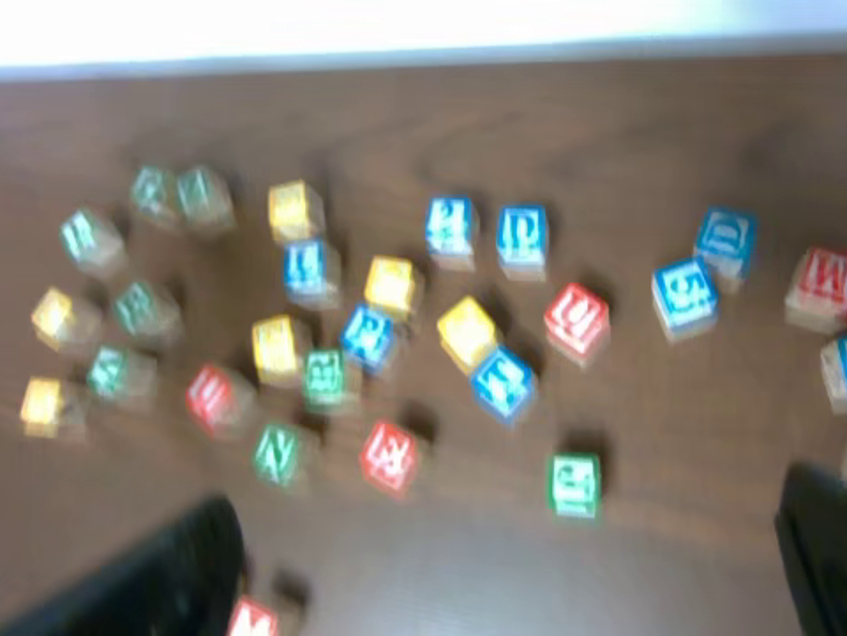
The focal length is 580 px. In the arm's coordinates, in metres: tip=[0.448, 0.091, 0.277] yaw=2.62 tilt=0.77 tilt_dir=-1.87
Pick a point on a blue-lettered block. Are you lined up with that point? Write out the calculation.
Blue-lettered block: pixel (502, 377)
Going straight down, the gripper lands at: (584, 511)
Offset right in the picture ≈ -0.048 m
Offset up in the picture ≈ 0.079 m
Picture right, in the arm's axes = (cos(yaw), sin(yaw)) = (cos(2.62), sin(2.62)) = (-0.867, 0.498)
Picture up, in the arm's axes = (-sin(yaw), cos(yaw)) = (-0.498, -0.867)
Move = offset right × picture right + offset up × picture up = -0.048 × (-0.867, 0.498) + 0.079 × (-0.498, -0.867) = (0.002, -0.092) m
New position = tip + move = (0.448, 0.091) + (0.002, -0.092) = (0.450, -0.001) m
Length of the move = √(0.002² + (-0.092)²) = 0.092 m
Lined up (within 0.02 m)? 0.092 ≥ 0.02, so no
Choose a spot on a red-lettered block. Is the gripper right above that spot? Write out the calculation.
Red-lettered block: pixel (576, 318)
Going straight down, the gripper lands at: (584, 511)
Offset right in the picture ≈ 0.000 m
Offset up in the picture ≈ 0.113 m
Picture right, in the arm's axes = (cos(yaw), sin(yaw)) = (cos(2.62), sin(2.62)) = (-0.867, 0.498)
Picture up, in the arm's axes = (-sin(yaw), cos(yaw)) = (-0.498, -0.867)
Move = offset right × picture right + offset up × picture up = 0.000 × (-0.867, 0.498) + 0.113 × (-0.498, -0.867) = (-0.056, -0.098) m
New position = tip + move = (0.448, 0.091) + (-0.056, -0.098) = (0.392, -0.007) m
Length of the move = √((-0.056)² + (-0.098)²) = 0.113 m
Lined up (within 0.02 m)? 0.113 ≥ 0.02, so no
